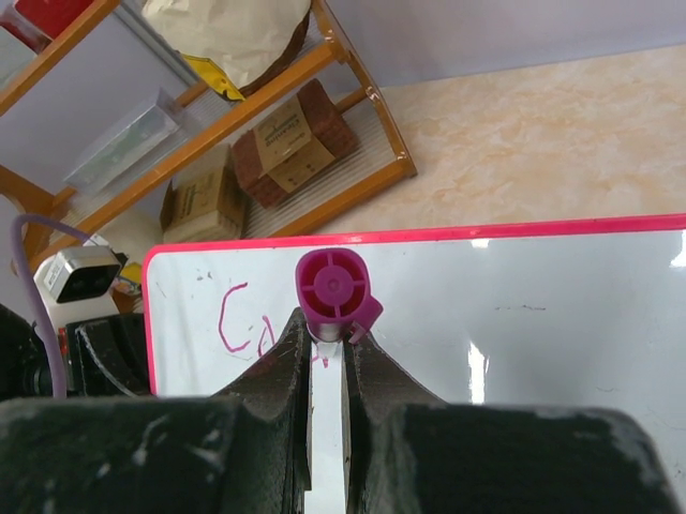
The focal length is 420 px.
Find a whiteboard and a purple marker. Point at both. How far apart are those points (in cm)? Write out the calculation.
Whiteboard: at (539, 313), depth ~ 16.7 cm
Purple marker: at (339, 305), depth ~ 9.4 cm
Offset in the image plane ~ 8.0 cm
Depth offset = 16.7 - 9.4 = 7.3 cm
Distance = sqrt(offset in the image plane**2 + depth offset**2) = sqrt(8.0**2 + 7.3**2) = 10.8 cm
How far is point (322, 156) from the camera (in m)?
0.512
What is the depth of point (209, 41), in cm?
37.0
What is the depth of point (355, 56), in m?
0.464
